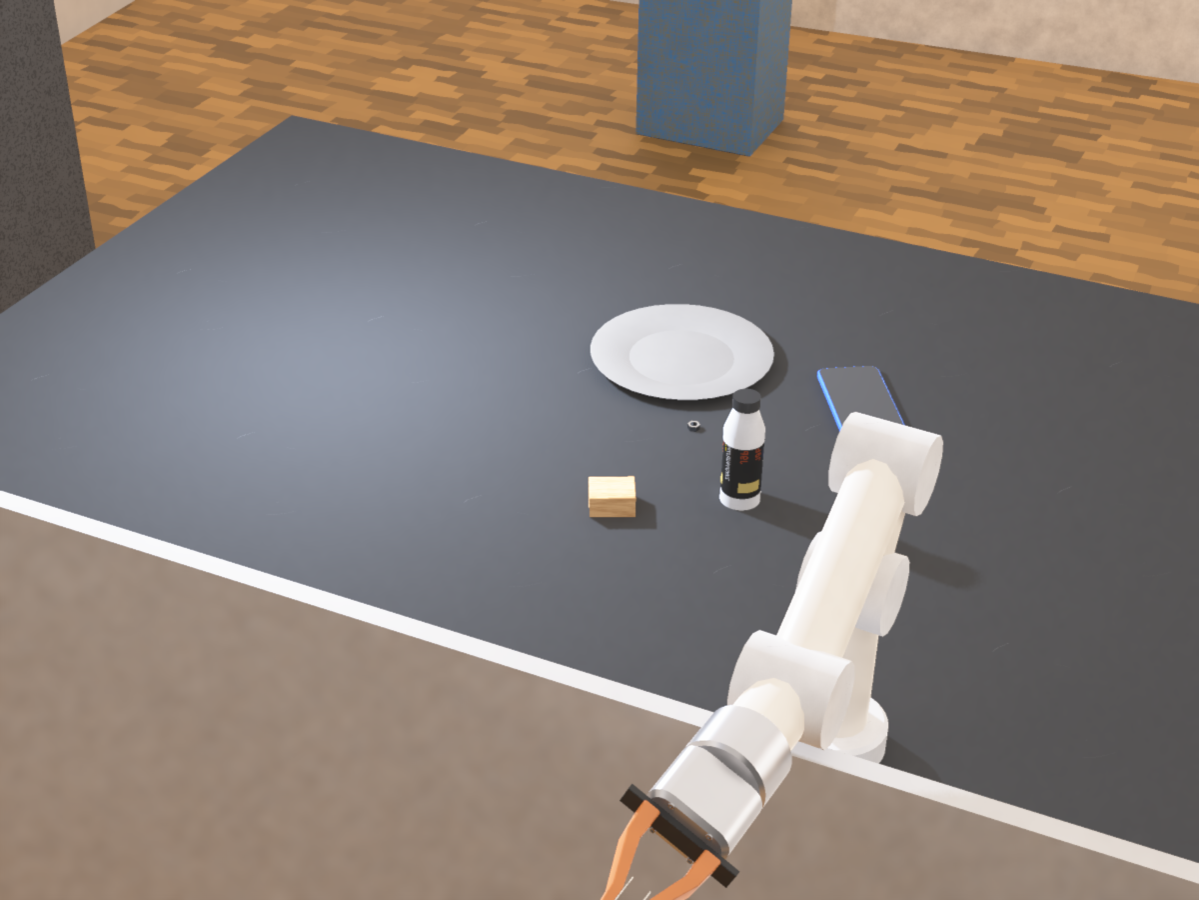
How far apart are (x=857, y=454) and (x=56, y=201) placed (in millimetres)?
2682

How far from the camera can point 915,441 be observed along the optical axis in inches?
59.47

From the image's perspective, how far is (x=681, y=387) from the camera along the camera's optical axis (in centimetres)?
215.9

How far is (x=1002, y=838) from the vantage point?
1.354 meters

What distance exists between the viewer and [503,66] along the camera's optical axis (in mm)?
5315

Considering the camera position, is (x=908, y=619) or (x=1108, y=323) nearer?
(x=908, y=619)

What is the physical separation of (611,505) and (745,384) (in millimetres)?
301

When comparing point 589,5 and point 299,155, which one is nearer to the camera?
point 299,155

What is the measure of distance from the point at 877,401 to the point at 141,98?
3.513m

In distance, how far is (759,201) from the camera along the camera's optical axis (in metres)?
4.593

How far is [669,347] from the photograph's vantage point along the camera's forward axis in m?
2.245

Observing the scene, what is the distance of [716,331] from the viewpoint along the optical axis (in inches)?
89.46

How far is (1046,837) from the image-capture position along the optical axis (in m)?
1.336

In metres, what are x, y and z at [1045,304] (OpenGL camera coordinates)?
(0.589, 0.192, -2.352)

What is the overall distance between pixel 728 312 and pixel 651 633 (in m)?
0.631

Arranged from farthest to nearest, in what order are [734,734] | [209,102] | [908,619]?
[209,102] → [908,619] → [734,734]

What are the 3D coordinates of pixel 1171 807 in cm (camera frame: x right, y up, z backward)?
(51.4, -32.1, -160.2)
